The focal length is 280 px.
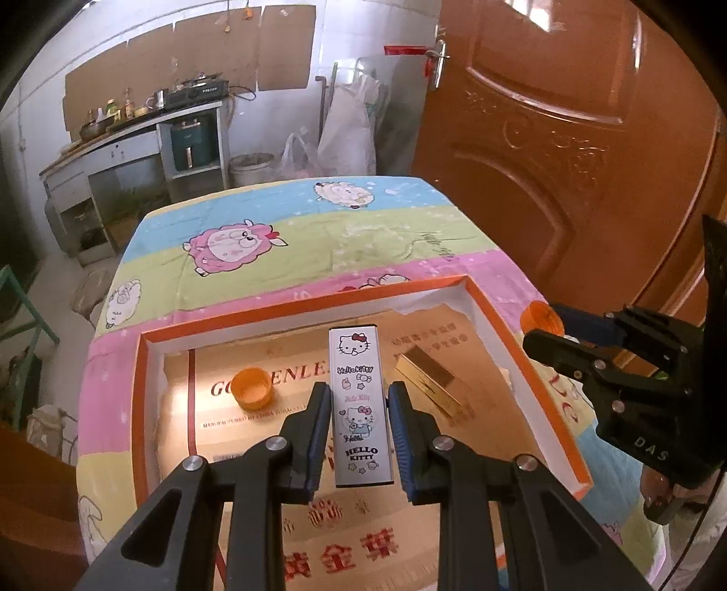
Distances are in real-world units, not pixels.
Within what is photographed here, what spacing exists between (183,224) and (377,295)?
31.4 cm

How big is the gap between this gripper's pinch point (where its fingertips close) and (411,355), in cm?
8.2

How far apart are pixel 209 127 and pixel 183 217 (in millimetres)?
1209

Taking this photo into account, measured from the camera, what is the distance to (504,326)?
22.1cm

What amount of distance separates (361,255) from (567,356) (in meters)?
0.240

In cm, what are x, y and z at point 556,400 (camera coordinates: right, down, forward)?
(18.9, 7.9, 21.3)

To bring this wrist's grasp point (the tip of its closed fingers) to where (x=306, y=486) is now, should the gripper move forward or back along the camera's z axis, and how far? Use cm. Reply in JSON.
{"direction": "back", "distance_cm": 6.3}

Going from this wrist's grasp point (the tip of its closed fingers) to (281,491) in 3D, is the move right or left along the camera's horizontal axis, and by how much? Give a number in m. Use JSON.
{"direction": "left", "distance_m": 0.023}

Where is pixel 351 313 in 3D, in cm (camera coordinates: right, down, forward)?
(-0.9, -0.4, 24.1)

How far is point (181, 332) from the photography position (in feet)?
0.620

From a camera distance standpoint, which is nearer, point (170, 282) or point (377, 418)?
point (377, 418)

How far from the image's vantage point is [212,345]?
0.211 metres

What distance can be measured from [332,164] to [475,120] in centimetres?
81.6

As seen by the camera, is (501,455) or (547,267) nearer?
(501,455)

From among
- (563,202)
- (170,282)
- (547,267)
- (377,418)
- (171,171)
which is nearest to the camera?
(377,418)

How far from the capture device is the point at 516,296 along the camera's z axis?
303 millimetres

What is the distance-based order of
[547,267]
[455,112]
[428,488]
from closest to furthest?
[428,488]
[547,267]
[455,112]

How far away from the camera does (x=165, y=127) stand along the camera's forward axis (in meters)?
0.886

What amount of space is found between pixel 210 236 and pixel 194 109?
45.99 inches

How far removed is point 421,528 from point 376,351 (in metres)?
0.124

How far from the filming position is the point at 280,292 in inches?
10.30

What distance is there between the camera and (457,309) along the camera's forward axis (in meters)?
0.263

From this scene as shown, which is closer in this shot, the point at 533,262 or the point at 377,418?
the point at 377,418

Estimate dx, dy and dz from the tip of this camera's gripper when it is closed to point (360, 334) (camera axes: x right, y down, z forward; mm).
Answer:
(0, -26, 9)

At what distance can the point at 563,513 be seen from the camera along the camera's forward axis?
0.145 feet

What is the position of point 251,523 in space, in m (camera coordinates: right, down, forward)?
(-0.025, 0.048, 0.048)

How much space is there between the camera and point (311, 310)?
0.223 metres
